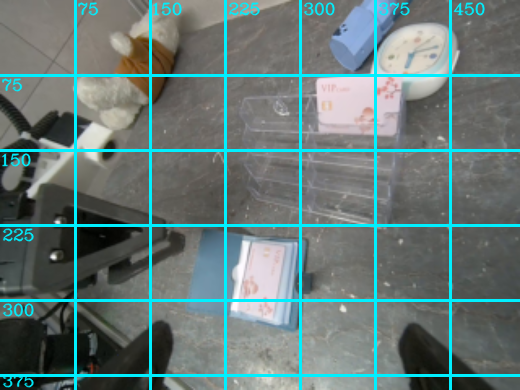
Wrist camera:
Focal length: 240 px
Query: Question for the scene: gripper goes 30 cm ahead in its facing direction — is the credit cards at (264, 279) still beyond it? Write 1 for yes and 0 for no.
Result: 0
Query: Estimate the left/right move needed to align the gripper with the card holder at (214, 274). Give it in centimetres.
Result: Something like 10.2 cm to the left.
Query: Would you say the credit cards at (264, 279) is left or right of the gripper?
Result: I'd say left.
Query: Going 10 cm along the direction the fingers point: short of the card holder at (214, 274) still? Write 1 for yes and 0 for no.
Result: 1
